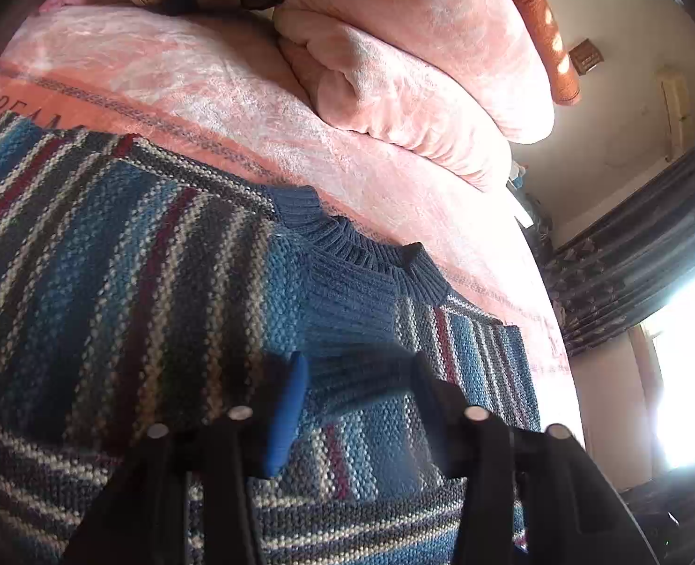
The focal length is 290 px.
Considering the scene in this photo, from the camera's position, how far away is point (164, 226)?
0.422ft

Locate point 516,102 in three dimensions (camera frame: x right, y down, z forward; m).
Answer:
(0.307, -0.335, 0.386)

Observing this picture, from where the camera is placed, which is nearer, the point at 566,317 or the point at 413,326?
the point at 413,326

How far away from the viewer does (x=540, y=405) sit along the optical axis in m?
0.356

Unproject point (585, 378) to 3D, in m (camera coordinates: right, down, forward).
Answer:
(1.898, 0.759, 1.622)

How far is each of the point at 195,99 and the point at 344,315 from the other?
245mm

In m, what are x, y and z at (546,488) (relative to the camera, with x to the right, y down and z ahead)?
(0.049, 0.051, 0.045)

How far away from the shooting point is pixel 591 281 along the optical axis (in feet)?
5.740

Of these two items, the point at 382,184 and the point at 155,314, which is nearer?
the point at 155,314

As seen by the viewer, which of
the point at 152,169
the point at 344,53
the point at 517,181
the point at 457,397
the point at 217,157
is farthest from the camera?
the point at 517,181

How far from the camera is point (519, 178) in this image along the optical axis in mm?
1445

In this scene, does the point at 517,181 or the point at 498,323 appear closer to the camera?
the point at 498,323

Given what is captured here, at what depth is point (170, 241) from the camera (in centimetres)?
12.7

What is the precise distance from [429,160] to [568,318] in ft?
7.215

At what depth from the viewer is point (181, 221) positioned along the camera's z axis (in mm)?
136

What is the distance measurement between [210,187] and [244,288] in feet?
0.250

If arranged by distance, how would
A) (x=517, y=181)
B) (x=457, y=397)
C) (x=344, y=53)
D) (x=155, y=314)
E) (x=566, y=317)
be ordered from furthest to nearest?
1. (x=566, y=317)
2. (x=517, y=181)
3. (x=344, y=53)
4. (x=155, y=314)
5. (x=457, y=397)

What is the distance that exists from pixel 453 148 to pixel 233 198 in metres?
0.405

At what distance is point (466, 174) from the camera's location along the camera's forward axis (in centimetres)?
55.3

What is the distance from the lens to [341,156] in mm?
308

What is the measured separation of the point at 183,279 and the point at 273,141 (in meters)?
0.180

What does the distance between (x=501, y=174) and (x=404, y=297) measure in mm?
555

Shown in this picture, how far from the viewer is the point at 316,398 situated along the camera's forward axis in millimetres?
139
